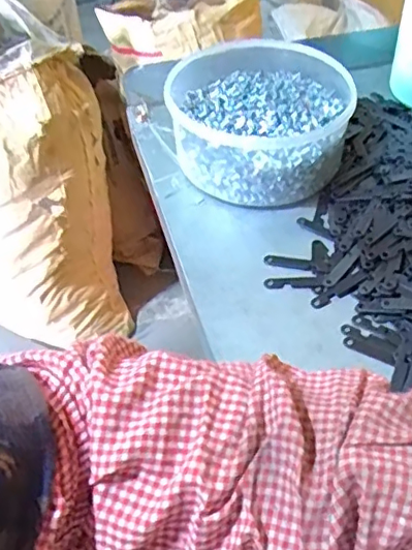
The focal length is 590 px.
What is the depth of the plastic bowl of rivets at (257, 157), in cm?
51.0
